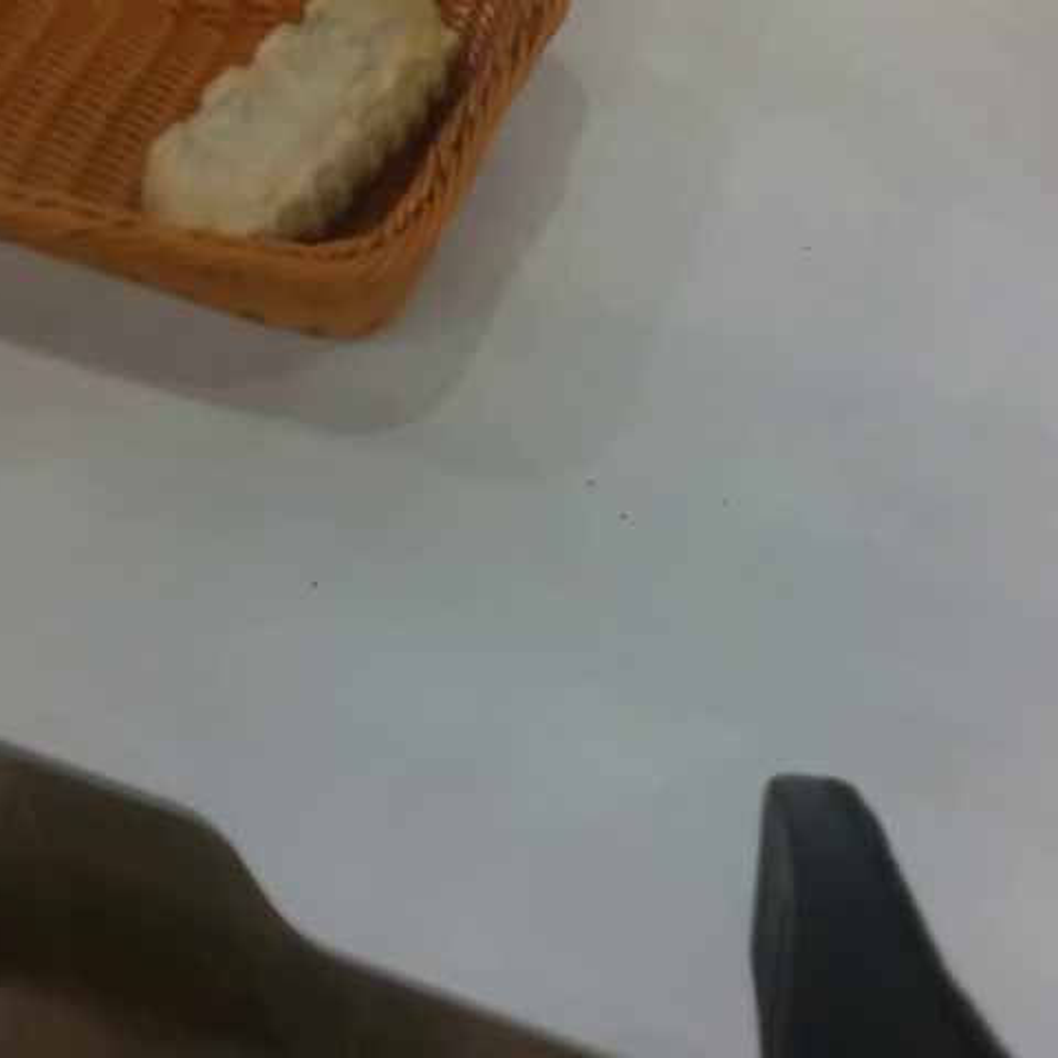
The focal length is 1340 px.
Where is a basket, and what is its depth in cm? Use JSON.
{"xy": [7, 120], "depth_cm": 54.1}
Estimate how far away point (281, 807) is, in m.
0.428
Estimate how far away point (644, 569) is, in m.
0.464
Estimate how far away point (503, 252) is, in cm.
52.4
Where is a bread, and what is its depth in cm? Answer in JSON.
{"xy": [296, 126], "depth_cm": 47.5}
